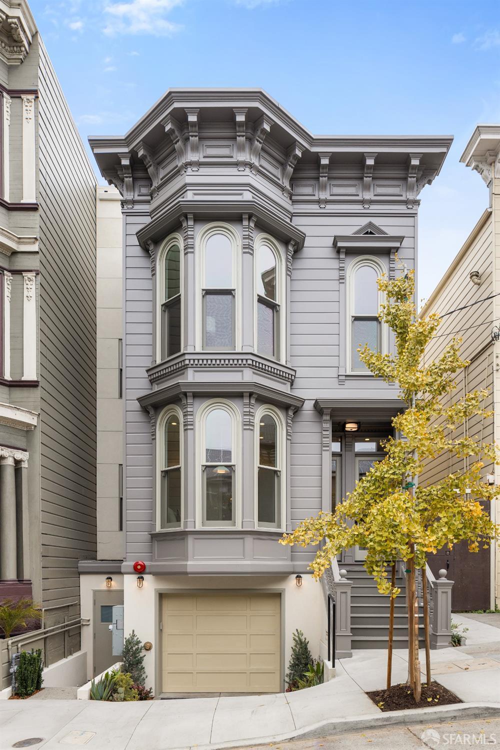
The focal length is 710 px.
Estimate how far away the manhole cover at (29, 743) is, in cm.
831.2
